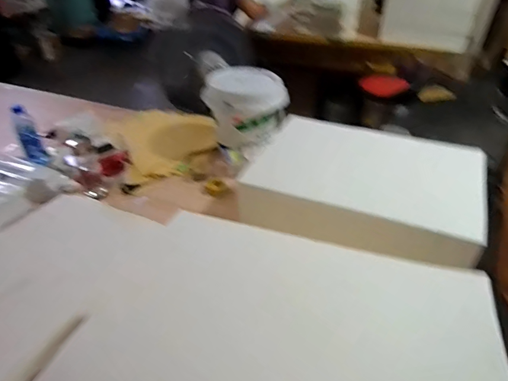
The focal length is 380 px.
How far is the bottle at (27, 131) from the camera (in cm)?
132.2
